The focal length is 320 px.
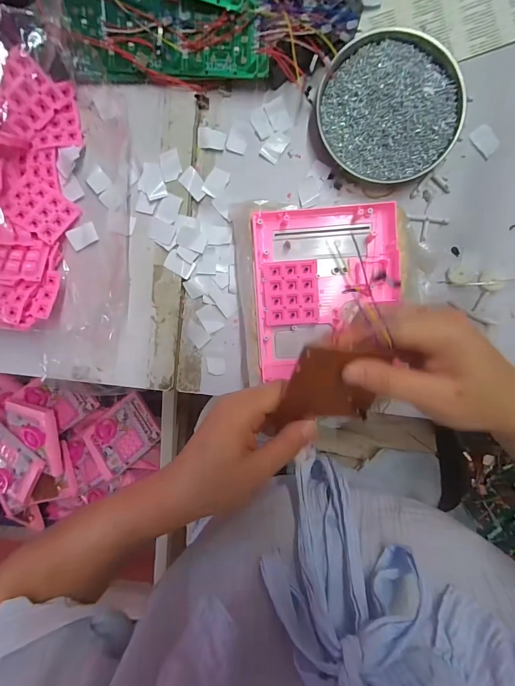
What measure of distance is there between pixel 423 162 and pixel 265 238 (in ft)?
0.561

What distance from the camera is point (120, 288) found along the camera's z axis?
0.339 metres

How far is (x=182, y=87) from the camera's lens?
1.042 feet

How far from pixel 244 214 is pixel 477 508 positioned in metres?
0.723

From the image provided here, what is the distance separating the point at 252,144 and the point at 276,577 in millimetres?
379

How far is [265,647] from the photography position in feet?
0.604

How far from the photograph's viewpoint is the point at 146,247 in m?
0.335

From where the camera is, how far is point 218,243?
13.28 inches

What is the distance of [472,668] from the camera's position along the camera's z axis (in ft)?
0.577

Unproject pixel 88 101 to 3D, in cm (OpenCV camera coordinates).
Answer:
(-17.2, -24.5, 32.4)

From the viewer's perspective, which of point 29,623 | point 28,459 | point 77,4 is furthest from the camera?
point 28,459

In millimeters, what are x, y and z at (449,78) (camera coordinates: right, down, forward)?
(183, -252, 304)

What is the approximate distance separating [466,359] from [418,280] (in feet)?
0.546

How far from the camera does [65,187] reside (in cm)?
33.0

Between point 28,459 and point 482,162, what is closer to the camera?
point 482,162

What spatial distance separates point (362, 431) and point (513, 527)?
48.5 cm

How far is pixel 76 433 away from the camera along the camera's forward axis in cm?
81.2

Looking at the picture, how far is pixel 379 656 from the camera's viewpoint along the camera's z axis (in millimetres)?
167

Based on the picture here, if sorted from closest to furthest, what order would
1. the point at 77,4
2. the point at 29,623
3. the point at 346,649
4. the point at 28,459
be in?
the point at 346,649 < the point at 29,623 < the point at 77,4 < the point at 28,459

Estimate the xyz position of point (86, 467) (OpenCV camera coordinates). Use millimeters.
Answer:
(-407, 296, 758)

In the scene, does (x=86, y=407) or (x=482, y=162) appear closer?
(x=482, y=162)

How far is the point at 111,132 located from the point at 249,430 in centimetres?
32.9
